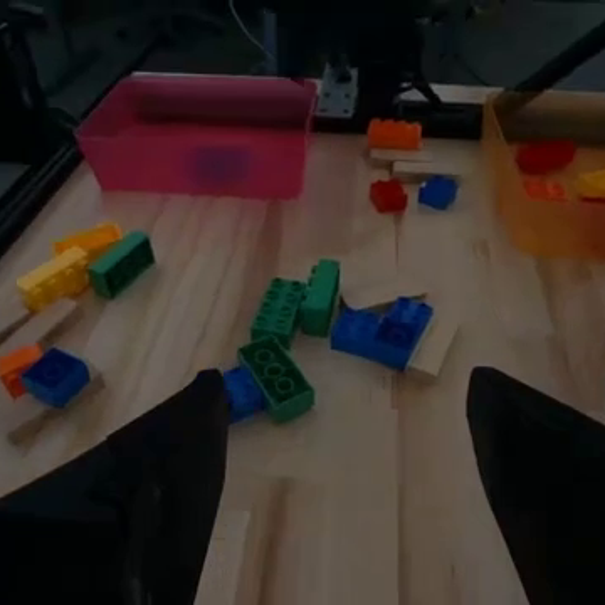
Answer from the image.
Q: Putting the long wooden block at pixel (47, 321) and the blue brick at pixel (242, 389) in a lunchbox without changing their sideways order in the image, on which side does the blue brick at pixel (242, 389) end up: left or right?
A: right
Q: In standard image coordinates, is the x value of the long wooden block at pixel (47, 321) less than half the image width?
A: yes
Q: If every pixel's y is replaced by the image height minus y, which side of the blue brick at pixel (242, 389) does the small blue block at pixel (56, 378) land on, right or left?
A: left
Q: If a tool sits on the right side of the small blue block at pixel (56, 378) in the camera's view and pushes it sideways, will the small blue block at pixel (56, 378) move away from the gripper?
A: yes
